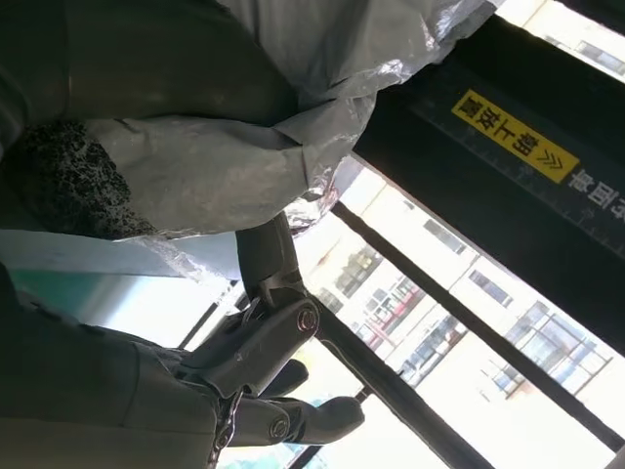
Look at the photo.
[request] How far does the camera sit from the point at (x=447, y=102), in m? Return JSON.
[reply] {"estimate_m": 0.323}
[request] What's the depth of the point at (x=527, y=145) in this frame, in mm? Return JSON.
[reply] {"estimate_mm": 306}
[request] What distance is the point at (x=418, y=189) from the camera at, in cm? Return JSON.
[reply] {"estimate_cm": 32.4}
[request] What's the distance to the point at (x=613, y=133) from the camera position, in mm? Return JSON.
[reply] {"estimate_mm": 292}
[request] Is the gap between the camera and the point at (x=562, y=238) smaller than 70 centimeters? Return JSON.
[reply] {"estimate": true}
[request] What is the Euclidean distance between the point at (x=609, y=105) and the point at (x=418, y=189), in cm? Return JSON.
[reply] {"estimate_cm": 13.2}
